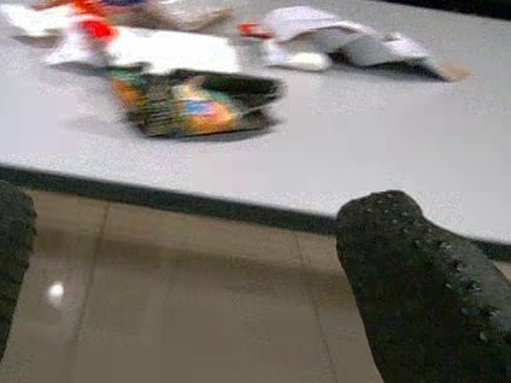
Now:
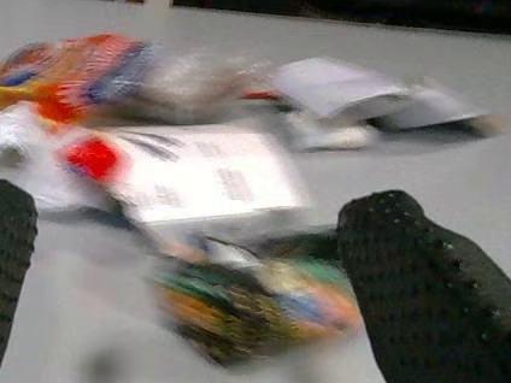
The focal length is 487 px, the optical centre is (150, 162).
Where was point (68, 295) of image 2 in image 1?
[67, 95]
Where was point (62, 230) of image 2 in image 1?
[74, 73]
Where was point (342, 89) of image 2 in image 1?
[302, 21]
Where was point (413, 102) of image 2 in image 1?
[367, 39]
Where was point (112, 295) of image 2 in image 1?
[92, 98]
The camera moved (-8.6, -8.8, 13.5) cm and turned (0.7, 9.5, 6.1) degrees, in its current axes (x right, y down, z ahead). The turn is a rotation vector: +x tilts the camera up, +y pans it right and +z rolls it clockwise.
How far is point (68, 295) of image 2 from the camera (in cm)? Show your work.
Match in image 1: (67, 95)
Lens distortion: small
With the camera's turn undone = (67, 95) rotated by (-0.7, -9.5, -6.1) degrees = (-26, 112)
Parallax in y = 112 - 295 = -183 px
Pixels from centre = 112 - 162 = -50 px
Depth = (focal length * move down - pixels from centre * move ahead) / parallax = (487 * (-8.8) - (-50) * 13.5) / (-183) = (-4285.6 - (-675)) / (-183) = -3610.6 / (-183) = 19.7 cm
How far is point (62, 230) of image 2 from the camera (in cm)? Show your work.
Match in image 1: (74, 73)
Lens distortion: small
With the camera's turn undone = (74, 73) rotated by (-0.7, -9.5, -6.1) degrees = (-21, 89)
Parallax in y = 89 - 230 = -141 px
Pixels from centre = 89 - 162 = -73 px
Depth = (focal length * move down - pixels from centre * move ahead) / parallax = (487 * (-8.8) - (-73) * 13.5) / (-141) = (-4285.6 - (-985.5)) / (-141) = -3300.1 / (-141) = 23.4 cm
